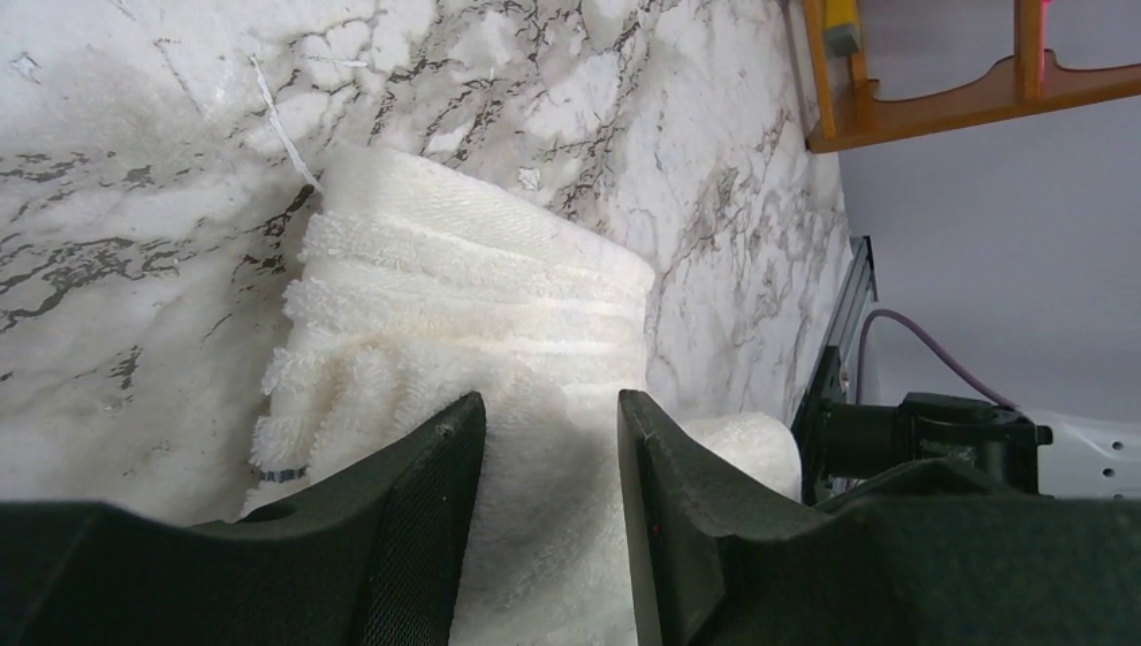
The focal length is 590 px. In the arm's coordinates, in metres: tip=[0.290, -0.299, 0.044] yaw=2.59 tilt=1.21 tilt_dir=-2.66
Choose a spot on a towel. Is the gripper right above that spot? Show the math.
Towel: at (458, 296)
Spot straight below the gripper: (514, 401)
Gap right in the image ≈ -0.012 m
Gap up in the image ≈ 0.028 m
Image right, in the arm's axes = (cos(yaw), sin(yaw)) = (cos(2.59), sin(2.59)) = (-0.852, 0.524)
Image up, in the arm's axes = (-sin(yaw), cos(yaw)) = (-0.524, -0.852)
Move = gap right × image right + gap up × image up = -0.012 × (-0.852, 0.524) + 0.028 × (-0.524, -0.852) = (-0.004, -0.030) m
New position = tip + move = (0.290, -0.299) + (-0.004, -0.030) = (0.286, -0.329) m
Length of the move = √((-0.004)² + (-0.030)²) = 0.030 m
Lined up (within 0.02 m)? 0.030 ≥ 0.02, so no
